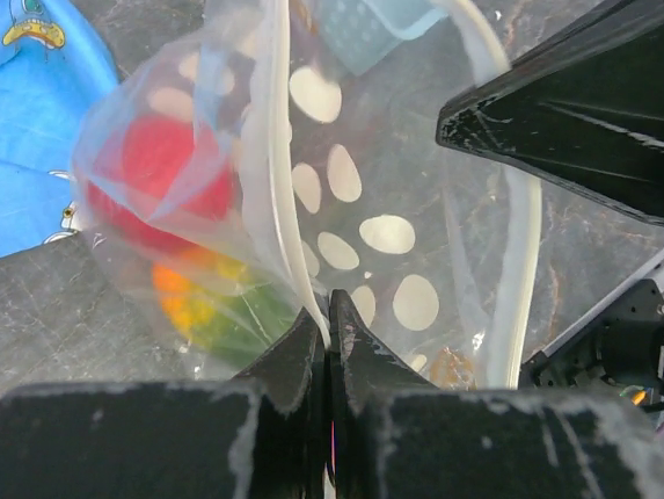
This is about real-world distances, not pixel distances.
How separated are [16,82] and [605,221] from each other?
1.823ft

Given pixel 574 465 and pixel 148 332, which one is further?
pixel 148 332

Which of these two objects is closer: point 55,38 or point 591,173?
point 591,173

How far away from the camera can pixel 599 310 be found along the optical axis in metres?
0.470

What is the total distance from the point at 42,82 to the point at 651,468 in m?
0.381

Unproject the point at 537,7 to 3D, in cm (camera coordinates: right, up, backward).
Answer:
(23.1, 27.3, -49.8)

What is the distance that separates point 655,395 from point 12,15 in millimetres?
641

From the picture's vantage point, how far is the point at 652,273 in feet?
1.662

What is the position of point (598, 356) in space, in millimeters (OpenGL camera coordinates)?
(263, -106, -442)

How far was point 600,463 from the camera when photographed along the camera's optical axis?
30mm

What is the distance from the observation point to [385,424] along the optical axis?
0.033 meters

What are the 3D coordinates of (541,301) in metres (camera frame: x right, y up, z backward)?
(0.208, -0.051, -0.445)

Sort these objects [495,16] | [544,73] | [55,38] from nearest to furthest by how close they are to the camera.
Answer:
1. [544,73]
2. [55,38]
3. [495,16]

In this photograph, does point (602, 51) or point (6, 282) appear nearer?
point (602, 51)

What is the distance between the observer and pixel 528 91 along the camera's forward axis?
0.449 ft

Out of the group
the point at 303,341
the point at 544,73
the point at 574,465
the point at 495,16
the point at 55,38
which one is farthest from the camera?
the point at 495,16

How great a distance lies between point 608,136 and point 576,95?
16 mm

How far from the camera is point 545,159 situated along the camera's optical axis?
15.0cm

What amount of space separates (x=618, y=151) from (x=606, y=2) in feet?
0.145

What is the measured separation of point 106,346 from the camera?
30.9 cm

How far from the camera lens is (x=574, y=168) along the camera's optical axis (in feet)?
0.481

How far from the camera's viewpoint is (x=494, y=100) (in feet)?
0.472

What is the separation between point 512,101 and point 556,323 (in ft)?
1.216
